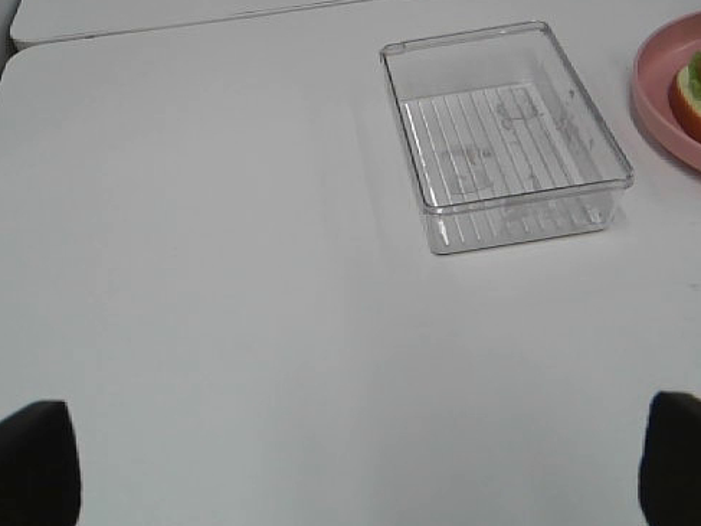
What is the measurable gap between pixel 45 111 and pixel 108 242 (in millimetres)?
184

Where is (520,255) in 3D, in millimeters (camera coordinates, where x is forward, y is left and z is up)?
(468, -112, 5)

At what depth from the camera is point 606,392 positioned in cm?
39.7

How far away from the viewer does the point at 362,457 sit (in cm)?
38.3

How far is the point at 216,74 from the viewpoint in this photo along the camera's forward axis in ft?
2.084

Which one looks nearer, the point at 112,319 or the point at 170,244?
the point at 112,319

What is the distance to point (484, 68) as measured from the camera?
0.578 meters

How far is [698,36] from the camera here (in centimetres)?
58.4

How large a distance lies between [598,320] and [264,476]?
8.50 inches

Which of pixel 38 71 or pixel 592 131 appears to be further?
pixel 38 71

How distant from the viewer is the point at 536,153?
531 millimetres

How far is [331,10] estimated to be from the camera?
689mm

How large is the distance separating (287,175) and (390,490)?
0.260 m

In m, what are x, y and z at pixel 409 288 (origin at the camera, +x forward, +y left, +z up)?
(0.458, -0.038, -0.017)

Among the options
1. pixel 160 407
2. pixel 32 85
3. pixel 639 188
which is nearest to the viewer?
pixel 160 407

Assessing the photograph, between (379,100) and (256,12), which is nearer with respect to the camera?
(379,100)

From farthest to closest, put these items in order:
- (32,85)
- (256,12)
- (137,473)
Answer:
1. (256,12)
2. (32,85)
3. (137,473)

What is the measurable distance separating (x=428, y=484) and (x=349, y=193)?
0.749 ft

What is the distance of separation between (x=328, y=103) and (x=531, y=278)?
24.1 cm

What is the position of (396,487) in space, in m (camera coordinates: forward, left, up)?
(0.370, -0.024, -0.117)

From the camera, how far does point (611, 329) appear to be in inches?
16.69

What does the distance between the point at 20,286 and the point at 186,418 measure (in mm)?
168

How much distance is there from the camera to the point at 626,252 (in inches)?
18.20
